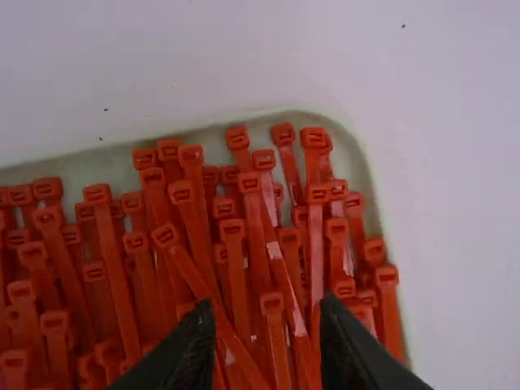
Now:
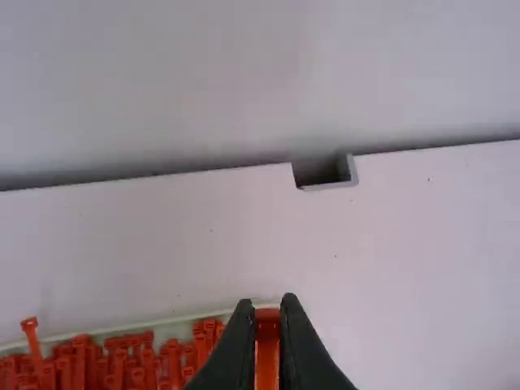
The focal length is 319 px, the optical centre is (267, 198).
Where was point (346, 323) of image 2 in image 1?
[429, 145]
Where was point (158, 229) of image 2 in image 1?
out of view
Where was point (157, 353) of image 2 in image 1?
[70, 214]
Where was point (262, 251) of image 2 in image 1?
[263, 18]
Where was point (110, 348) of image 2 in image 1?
out of view
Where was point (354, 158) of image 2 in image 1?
out of view
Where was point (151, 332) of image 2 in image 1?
[54, 177]
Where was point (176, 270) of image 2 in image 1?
[93, 60]
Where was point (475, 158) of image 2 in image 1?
out of view
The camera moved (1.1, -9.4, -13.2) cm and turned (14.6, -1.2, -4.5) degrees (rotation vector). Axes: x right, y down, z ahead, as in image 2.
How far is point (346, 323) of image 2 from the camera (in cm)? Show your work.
Same point in image 1: (429, 145)
Lens distortion: small
Without the rotation = (429, 145) rotated by (-14.6, 1.2, 4.5) degrees = (437, 240)
Parallax in x = 437 - 346 = 91 px
Pixels from centre = 437 - 267 = 170 px
Depth = (focal length · move right - pixels from centre · move ahead) / parallax = (319 · 1.1 - 170 · (-13.2)) / 91 = (350.9 - (-2244)) / 91 = 2594.9 / 91 = 28.5 cm
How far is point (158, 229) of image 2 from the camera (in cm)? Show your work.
Same point in image 1: out of view, so can't triangulate
Estimated depth ≈ 29.0 cm
